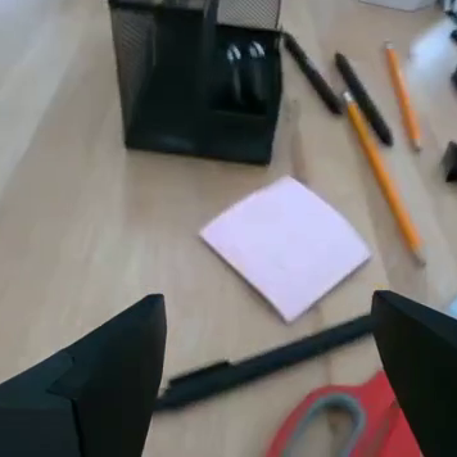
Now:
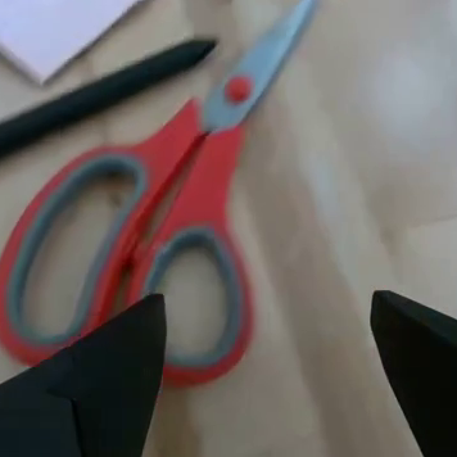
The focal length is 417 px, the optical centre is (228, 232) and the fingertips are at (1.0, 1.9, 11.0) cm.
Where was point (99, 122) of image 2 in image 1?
[322, 363]
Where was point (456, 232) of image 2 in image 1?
out of view
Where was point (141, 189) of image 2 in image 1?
[362, 425]
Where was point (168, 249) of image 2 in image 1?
out of view
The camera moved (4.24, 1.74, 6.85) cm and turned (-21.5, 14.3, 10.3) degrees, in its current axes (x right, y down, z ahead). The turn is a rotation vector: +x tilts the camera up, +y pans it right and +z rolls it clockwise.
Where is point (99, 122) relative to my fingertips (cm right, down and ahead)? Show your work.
Match in image 1: (322, 363)
Lens distortion: small
Without the rotation = (322, 363) rotated by (21.5, -14.3, -10.3) degrees = (221, 193)
Disparity in x = 221 − 99 = 122 px
Pixels from centre = 221 − 228 = -7 px
Depth = (focal length × move right − pixels from centre × move ahead) / disparity = (417 × 4.24 − (-7) × 6.85) / 122 = (1768.08 − (-47.95)) / 122 = 1816.03 / 122 = 14.9 cm
Right of the camera = (x − centre x) × depth / focal length = (99 − 228) × 14.9 / 417 = -4.6 cm
Down from the camera = (y − centre y) × depth / focal length = (122 − 232) × 14.9 / 417 = -3.9 cm
From the fingertips = (right, down, depth) − fingertips = (-4.6, -3.9, 14.9) − (1.0, 1.9, 11.0) = (-5.6, -5.8, 3.9) cm
Is that point where the fingertips would close? no
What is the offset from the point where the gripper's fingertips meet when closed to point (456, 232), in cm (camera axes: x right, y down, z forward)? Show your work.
Match in image 1: out of view, so can't triangulate
Depth ≈ 16.1 cm
Right of the camera = (x − centre x) × depth / focal length = (456 − 228) × 16.1 / 417 = 8.8 cm
Down from the camera = (y − centre y) × depth / focal length = (232 − 232) × 16.1 / 417 = 0.0 cm
From the fingertips = (right, down, depth) − fingertips = (8.8, 0.0, 16.1) − (1.0, 1.9, 11.0) = (7.8, -1.9, 5.1) cm
Is that point where the fingertips would close? no
